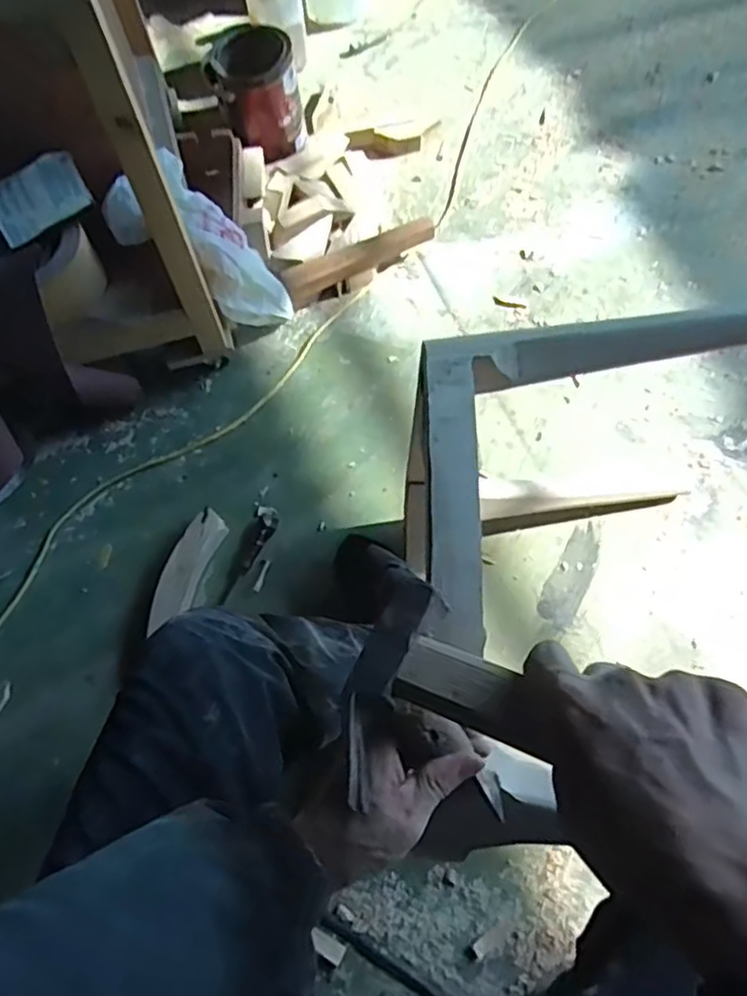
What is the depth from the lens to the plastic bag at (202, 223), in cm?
113.8
